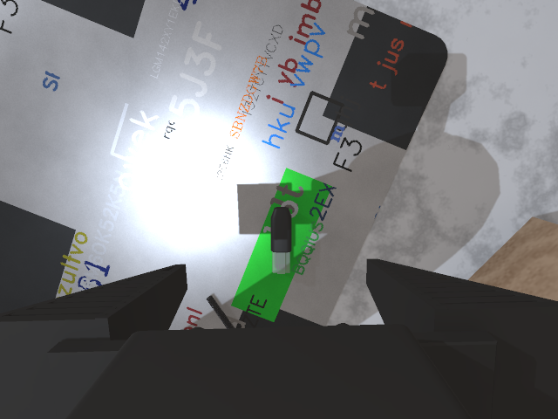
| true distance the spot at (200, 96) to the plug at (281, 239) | 106 mm |
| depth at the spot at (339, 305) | 259 mm |
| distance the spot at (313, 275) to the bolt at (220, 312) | 70 mm |
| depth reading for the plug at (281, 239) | 239 mm |
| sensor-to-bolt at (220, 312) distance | 256 mm |
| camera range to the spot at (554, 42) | 224 mm |
